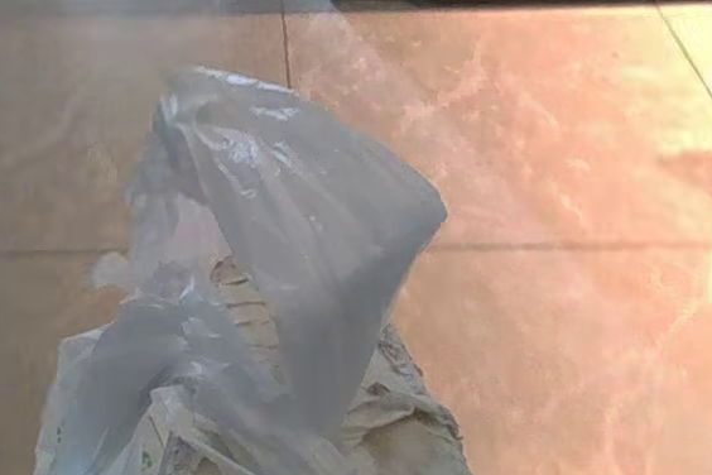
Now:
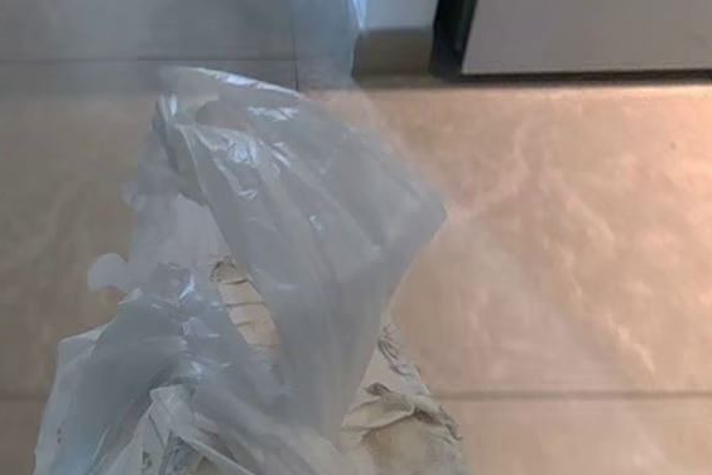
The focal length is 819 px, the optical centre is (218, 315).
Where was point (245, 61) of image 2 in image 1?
out of view
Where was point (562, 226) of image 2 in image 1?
[514, 118]
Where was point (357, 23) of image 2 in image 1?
out of view
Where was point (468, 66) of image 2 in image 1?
out of view
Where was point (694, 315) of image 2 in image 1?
[626, 185]
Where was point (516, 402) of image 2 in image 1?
[470, 252]
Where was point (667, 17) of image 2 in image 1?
out of view
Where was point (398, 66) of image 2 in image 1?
out of view
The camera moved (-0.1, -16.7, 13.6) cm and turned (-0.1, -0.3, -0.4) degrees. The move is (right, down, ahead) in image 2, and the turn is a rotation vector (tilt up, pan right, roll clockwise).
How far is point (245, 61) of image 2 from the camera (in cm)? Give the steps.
Match in image 1: out of view, so can't triangulate
Depth by eye ~ 123.9 cm
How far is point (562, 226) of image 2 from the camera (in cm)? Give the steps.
Match in image 1: (514, 118)
Lens distortion: small
Without the rotation = (514, 118) rotated by (0.1, 0.3, 0.4) degrees = (520, 118)
Shift in y = 118 - 226 = -108 px
Pixels from centre = 118 - 315 = -197 px
Depth = (focal length * move down - pixels from centre * move ahead) / shift = (819 * (-16.7) - (-197) * 13.6) / (-108) = (-13677.3 - (-2679.2)) / (-108) = -10998.1 / (-108) = 101.8 cm
